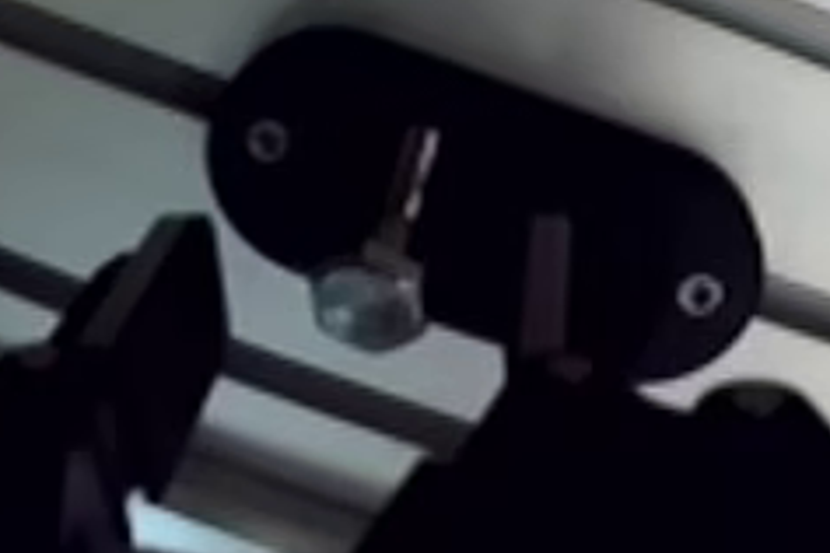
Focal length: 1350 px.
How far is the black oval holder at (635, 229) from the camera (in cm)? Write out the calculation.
Physical size ~ 10.4 cm
Opposite edges: (213, 108), (756, 307)
Apparent size = sqrt((756 - 213)**2 + (307 - 108)**2) = 578 px
Depth = focal length * physical size / apparent size = 1350 * 10.4 / 578 = 24.3 cm
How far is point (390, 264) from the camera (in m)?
0.197
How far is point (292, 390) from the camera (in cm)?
26.0
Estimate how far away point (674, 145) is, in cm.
24.0
